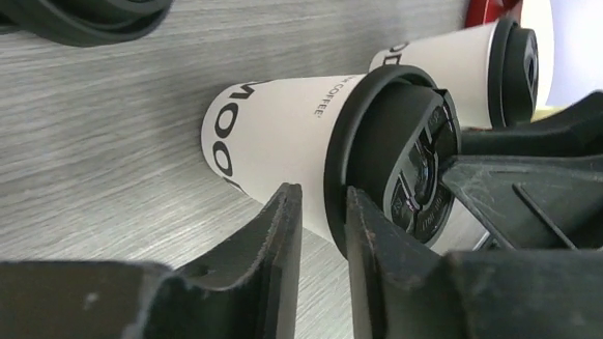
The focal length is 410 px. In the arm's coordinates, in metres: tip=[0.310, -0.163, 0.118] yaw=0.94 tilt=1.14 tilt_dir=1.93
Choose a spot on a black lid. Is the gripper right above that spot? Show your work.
Black lid: at (514, 52)
Spot straight below the gripper: (323, 195)
Error right in the picture: about 0.181 m
Error up in the picture: about 0.081 m
Picture right, in the arm's axes = (cos(yaw), sin(yaw)) = (cos(0.94), sin(0.94)) = (0.590, 0.808)
Picture up, in the arm's axes = (-sin(yaw), cos(yaw)) = (-0.808, 0.590)
Move = error right * picture right + error up * picture up = 0.181 * (0.590, 0.808) + 0.081 * (-0.808, 0.590) = (0.041, 0.194) m
New position = tip + move = (0.310, -0.163) + (0.041, 0.194) = (0.351, 0.031) m
Distance to move = sqrt(0.041^2 + 0.194^2) = 0.198 m
Lined up (within 0.02 m)? 0.198 >= 0.02, so no
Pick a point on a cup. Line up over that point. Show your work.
Cup: at (487, 64)
Spot straight below the gripper: (323, 195)
Error right in the picture: about 0.170 m
Error up in the picture: about 0.072 m
Picture right, in the arm's axes = (cos(yaw), sin(yaw)) = (cos(0.94), sin(0.94)) = (0.590, 0.808)
Picture up, in the arm's axes = (-sin(yaw), cos(yaw)) = (-0.808, 0.590)
Move = error right * picture right + error up * picture up = 0.170 * (0.590, 0.808) + 0.072 * (-0.808, 0.590) = (0.042, 0.180) m
New position = tip + move = (0.310, -0.163) + (0.042, 0.180) = (0.352, 0.017) m
Distance to move = sqrt(0.042^2 + 0.180^2) = 0.185 m
Already lined up (within 0.02 m)? 0.185 >= 0.02, so no
